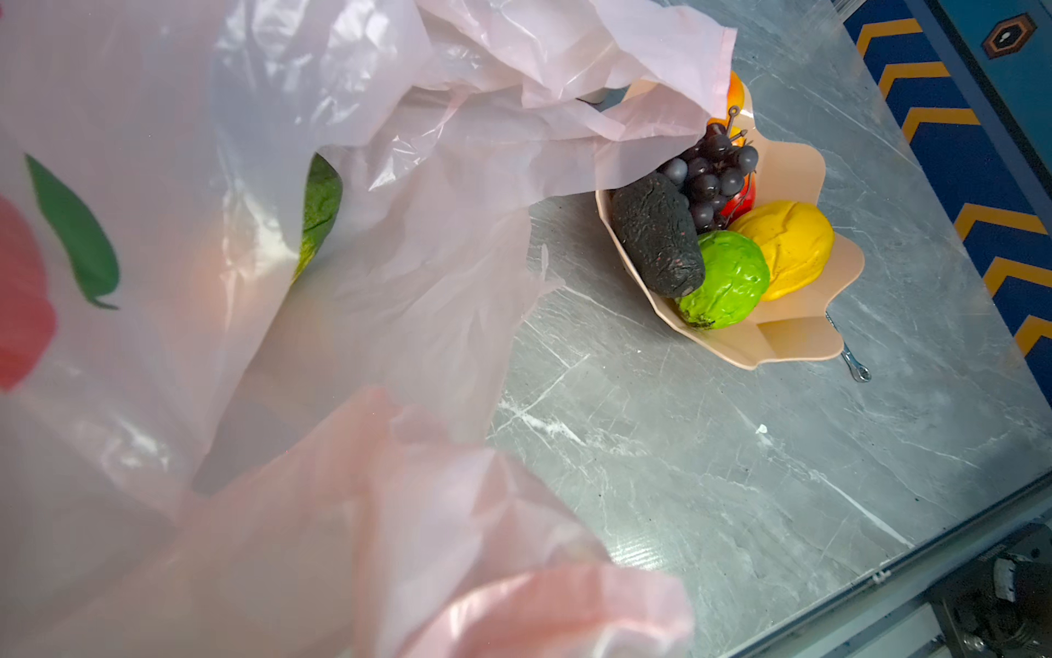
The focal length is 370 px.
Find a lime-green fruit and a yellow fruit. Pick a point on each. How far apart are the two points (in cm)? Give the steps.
Lime-green fruit: pixel (725, 300), depth ≈ 25.9 cm
Yellow fruit: pixel (790, 229), depth ≈ 28.0 cm
Difference across the image ≈ 8.1 cm
Depth difference = 28.0 − 25.9 = 2.1 cm
Straight-line distance = √(difference across the image² + depth difference²) = √(8.1² + 2.1²) = 8.4 cm
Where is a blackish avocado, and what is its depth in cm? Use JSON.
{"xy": [652, 220], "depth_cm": 25.3}
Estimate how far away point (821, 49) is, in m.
0.558
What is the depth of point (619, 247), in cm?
25.6
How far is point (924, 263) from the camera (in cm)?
46.8
